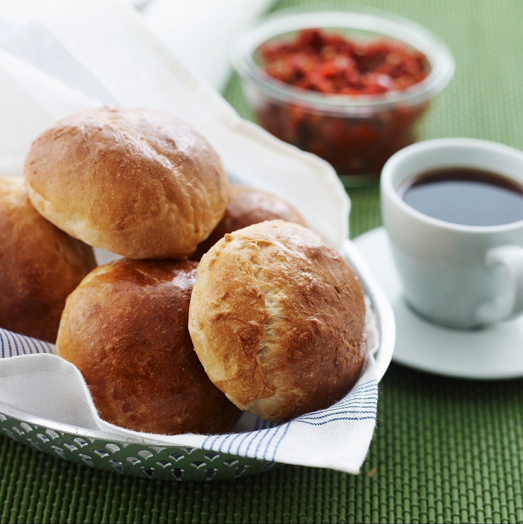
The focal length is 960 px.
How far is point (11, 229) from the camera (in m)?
0.36
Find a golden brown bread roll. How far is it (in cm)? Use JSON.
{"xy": [127, 181], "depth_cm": 34.4}
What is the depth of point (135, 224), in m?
0.34
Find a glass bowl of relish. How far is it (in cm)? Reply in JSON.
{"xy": [343, 83], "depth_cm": 49.4}
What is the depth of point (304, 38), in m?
0.53
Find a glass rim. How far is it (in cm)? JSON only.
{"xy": [346, 22], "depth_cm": 55.3}
